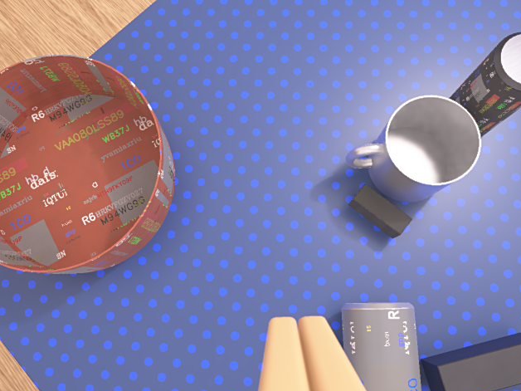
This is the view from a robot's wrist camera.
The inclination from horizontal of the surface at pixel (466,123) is 90°.
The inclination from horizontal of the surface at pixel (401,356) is 19°.
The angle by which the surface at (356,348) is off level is 51°.
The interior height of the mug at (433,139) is 7.9 centimeters.
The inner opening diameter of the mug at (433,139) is 8.1 centimeters.
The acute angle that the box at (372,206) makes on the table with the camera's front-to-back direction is 47°.
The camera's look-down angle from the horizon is 78°.
